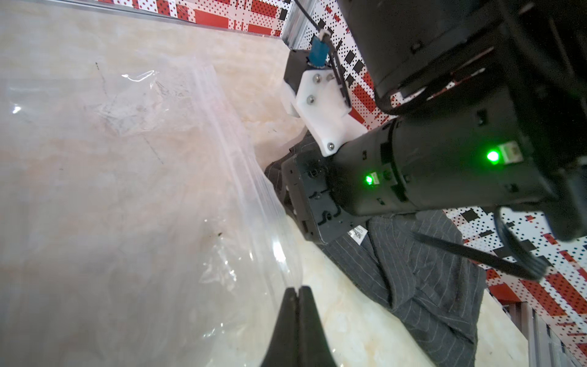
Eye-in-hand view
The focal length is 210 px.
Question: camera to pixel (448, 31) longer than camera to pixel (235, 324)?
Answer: no

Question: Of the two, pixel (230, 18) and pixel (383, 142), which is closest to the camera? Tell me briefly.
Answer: Weighing pixel (230, 18) against pixel (383, 142) for camera distance, the nearer is pixel (383, 142).

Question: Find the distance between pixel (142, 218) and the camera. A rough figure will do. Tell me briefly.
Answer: Pixel (142, 218) has a depth from the camera of 175 mm.

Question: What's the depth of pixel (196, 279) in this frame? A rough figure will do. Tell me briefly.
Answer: Seen from the camera, pixel (196, 279) lies at a depth of 170 mm.

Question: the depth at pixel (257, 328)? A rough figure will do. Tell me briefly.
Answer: Pixel (257, 328) lies at roughly 172 mm from the camera.

